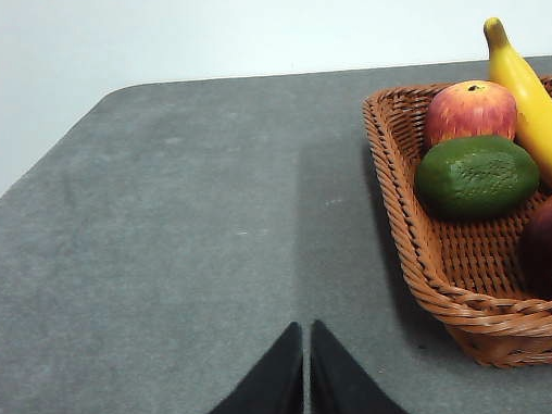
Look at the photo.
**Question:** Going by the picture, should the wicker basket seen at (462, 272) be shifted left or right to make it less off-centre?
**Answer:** Left.

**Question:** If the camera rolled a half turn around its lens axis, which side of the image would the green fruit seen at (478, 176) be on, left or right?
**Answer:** Left.

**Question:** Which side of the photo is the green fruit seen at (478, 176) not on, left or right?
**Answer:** Left.

